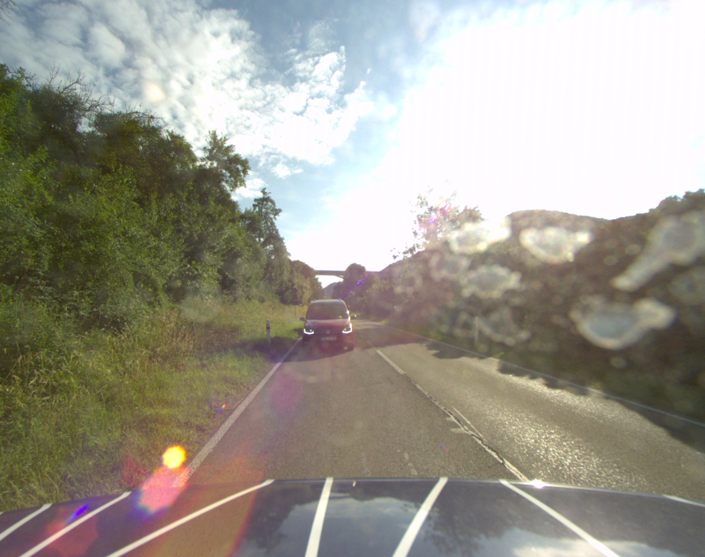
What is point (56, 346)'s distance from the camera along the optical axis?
13.7 ft

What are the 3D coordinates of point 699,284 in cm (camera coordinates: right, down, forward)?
(747, 17, 788)

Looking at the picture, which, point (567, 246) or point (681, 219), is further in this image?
point (567, 246)

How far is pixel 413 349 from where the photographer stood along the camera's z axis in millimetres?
12465

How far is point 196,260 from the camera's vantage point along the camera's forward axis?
51.3ft

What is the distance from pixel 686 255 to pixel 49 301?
13.5 m

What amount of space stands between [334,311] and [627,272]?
936 cm

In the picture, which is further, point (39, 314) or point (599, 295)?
point (599, 295)

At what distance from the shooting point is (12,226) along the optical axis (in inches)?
237

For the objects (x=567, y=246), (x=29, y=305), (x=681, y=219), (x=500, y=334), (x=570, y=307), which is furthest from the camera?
(x=500, y=334)

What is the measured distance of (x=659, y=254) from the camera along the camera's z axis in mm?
8452

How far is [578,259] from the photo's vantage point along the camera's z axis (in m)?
11.7

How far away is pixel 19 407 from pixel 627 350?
518 inches

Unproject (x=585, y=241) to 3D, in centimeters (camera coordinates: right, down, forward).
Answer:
(749, -112, 1170)

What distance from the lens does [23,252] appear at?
19.8 ft

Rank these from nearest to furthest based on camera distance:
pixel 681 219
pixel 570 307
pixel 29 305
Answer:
pixel 29 305 < pixel 681 219 < pixel 570 307

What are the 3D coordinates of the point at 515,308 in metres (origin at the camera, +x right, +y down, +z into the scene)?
(8.48, 1.68, 18.35)

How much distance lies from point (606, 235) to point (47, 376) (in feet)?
44.6

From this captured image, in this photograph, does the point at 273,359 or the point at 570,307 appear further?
the point at 570,307

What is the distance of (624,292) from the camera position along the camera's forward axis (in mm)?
9870

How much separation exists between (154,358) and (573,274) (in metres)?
13.9

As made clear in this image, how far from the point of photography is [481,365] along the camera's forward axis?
9.17 meters

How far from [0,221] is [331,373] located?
7.26m
